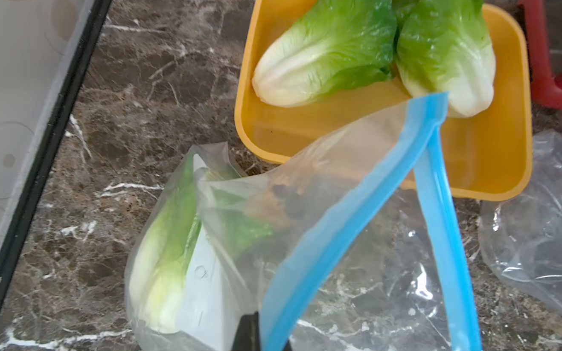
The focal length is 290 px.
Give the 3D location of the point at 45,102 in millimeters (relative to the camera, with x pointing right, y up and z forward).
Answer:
(-367, 105, 413)

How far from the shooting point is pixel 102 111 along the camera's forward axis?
384 millimetres

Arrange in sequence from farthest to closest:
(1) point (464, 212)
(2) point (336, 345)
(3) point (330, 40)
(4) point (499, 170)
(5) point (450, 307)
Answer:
(1) point (464, 212) → (4) point (499, 170) → (2) point (336, 345) → (3) point (330, 40) → (5) point (450, 307)

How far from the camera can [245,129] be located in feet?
1.09

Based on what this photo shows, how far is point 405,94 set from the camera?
434 mm

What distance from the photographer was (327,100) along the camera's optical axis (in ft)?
1.37

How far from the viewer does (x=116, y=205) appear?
1.187ft

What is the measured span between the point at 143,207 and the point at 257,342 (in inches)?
13.10

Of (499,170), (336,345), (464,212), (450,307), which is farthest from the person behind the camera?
(464,212)

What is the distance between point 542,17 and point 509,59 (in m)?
0.12

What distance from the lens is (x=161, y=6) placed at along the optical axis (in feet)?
1.40

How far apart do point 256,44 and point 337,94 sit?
13.5 centimetres

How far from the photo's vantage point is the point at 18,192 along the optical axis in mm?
391

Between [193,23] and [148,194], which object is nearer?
[148,194]

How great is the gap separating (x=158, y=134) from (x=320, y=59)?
0.768 feet

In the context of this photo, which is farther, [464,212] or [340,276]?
[464,212]

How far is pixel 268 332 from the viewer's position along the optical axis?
0.08 metres

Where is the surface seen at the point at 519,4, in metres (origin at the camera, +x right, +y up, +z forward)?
(0.375, 0.254, 0.480)

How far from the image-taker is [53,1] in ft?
1.29

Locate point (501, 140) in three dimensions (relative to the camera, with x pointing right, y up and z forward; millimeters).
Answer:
(282, 42, 393)

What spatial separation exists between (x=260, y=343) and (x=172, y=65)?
0.41 metres

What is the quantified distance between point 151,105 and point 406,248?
0.39 meters

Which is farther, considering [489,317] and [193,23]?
[193,23]
